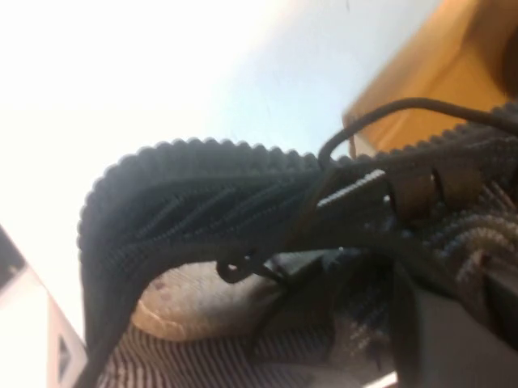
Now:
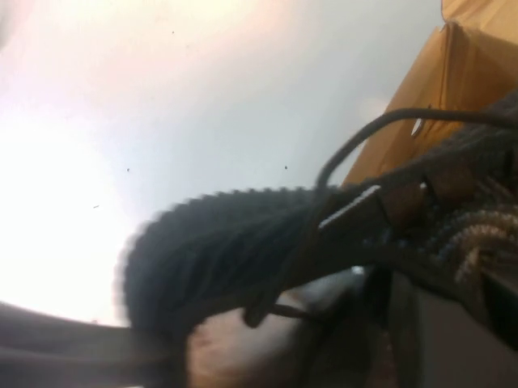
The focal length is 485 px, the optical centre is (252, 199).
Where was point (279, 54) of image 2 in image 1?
out of view
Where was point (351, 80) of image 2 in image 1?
out of view
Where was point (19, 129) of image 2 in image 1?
out of view
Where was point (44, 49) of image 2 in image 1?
out of view
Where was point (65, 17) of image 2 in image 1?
out of view
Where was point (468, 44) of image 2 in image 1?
out of view
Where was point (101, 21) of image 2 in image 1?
out of view
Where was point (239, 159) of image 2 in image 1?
[304, 13]
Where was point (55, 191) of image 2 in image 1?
[94, 20]
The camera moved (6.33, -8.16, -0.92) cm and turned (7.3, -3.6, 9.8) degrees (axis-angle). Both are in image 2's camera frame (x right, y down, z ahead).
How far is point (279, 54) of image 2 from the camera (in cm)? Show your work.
Match in image 1: out of view, so can't triangulate
Depth ≈ 48.4 cm
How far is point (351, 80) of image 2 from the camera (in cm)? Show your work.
Match in image 1: out of view, so can't triangulate
Depth ≈ 45.3 cm
